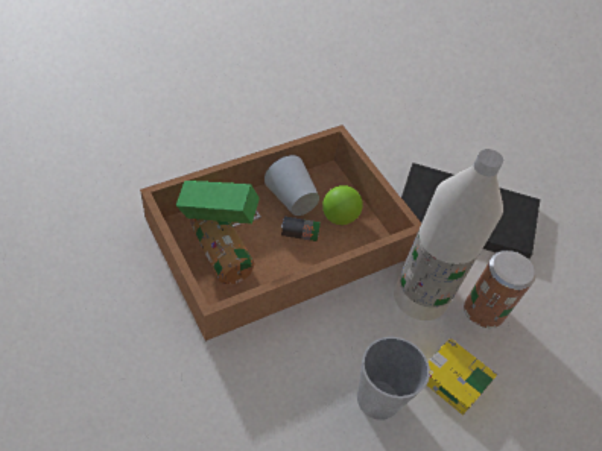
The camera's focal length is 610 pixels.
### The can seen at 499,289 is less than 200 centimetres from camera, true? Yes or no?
Yes

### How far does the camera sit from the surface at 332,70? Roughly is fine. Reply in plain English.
The camera is 133 centimetres from the surface at 332,70.

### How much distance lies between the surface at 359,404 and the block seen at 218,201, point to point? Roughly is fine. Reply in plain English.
About 36 centimetres, straight-line.

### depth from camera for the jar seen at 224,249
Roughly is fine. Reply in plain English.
Around 93 centimetres.

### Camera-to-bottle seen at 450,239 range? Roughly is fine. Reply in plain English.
The bottle seen at 450,239 sits about 81 centimetres away.

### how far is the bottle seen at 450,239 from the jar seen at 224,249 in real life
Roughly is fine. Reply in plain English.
Estimated: 34 centimetres.

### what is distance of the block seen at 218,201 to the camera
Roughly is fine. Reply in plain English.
That's 92 centimetres.

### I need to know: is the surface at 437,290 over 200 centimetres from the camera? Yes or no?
No

